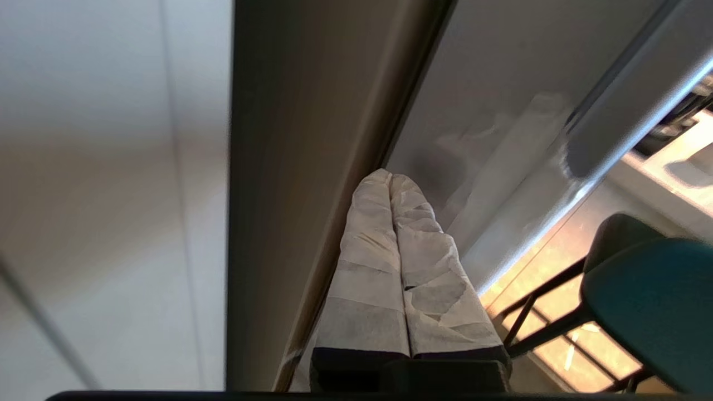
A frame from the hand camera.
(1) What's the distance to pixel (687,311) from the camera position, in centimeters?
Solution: approximately 65.3 cm
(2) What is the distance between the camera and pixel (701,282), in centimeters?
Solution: approximately 62.5 cm
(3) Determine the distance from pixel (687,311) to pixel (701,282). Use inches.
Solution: approximately 2.6 in
